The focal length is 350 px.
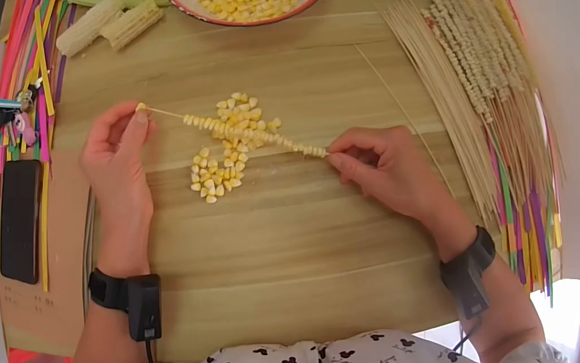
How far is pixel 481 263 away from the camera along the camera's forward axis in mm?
316

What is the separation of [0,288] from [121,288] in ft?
0.765

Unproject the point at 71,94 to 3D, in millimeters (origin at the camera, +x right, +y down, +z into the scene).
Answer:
(-281, -114, 376)

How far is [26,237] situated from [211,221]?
241mm

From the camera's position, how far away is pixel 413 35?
1.327 ft

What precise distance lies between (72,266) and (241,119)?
0.263 m

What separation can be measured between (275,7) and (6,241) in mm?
461

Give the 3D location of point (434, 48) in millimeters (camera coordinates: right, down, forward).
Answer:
(196, -168, 403)

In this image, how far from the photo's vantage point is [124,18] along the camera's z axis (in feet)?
1.189

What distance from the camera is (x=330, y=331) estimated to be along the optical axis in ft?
1.159

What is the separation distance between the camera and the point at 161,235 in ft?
1.198

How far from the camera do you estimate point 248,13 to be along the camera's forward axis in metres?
0.385

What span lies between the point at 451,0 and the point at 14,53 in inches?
24.74

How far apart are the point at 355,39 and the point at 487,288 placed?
0.323m

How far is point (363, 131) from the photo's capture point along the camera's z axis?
1.113 feet

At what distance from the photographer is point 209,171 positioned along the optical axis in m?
0.371

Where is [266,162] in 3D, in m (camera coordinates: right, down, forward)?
(-0.025, -0.020, 0.379)

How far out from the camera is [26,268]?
331 millimetres
